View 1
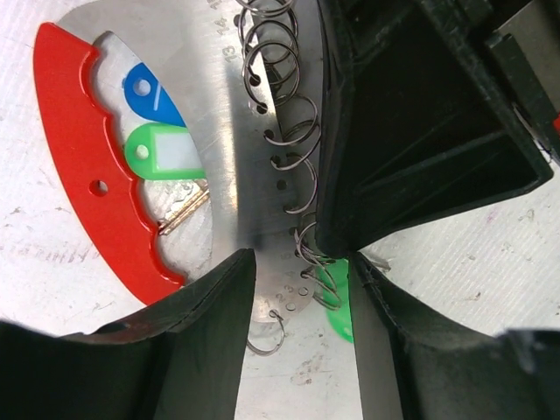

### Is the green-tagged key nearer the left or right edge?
Left

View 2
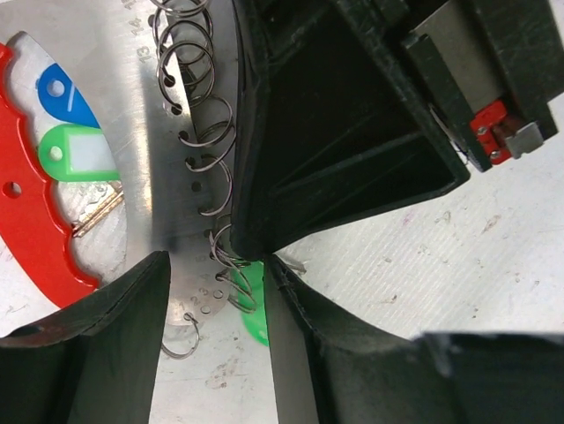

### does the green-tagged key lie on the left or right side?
Left

